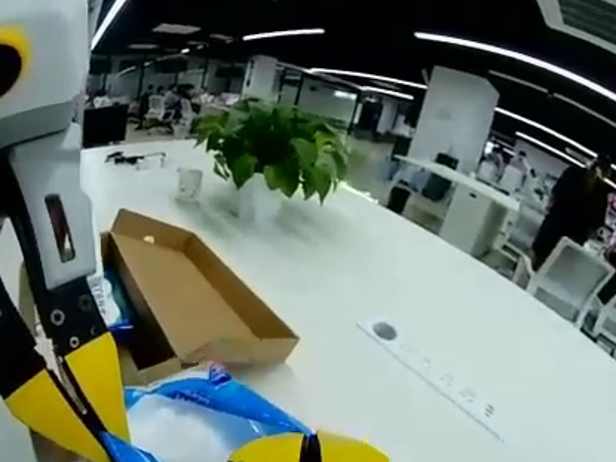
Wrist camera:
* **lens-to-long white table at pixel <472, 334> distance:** 517 mm
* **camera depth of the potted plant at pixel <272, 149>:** 663 mm
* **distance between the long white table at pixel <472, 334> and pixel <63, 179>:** 627 mm
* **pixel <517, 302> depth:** 697 mm
